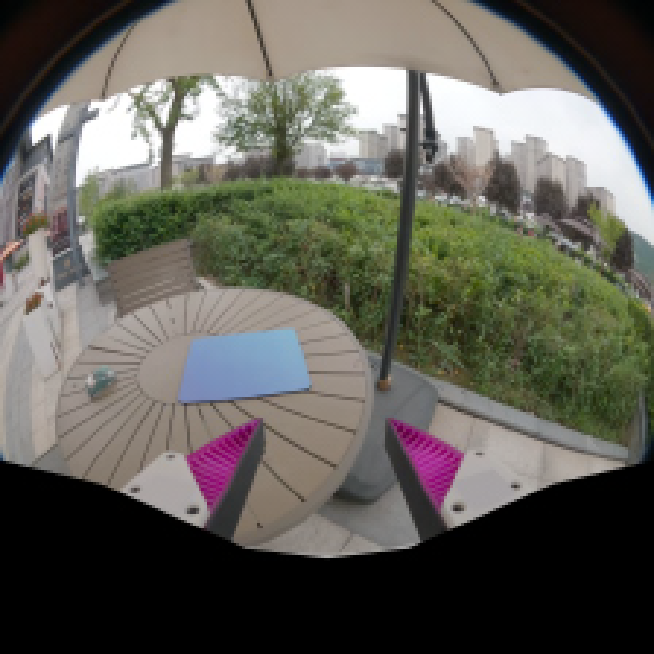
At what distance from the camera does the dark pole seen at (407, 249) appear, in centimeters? 88.0 cm
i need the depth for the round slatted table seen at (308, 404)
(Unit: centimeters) 42.9 cm
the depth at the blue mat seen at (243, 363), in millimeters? 508 mm
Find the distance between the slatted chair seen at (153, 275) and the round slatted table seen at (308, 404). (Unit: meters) 1.126 m
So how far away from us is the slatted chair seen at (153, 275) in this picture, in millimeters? 1056 mm
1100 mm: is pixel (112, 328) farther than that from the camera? no
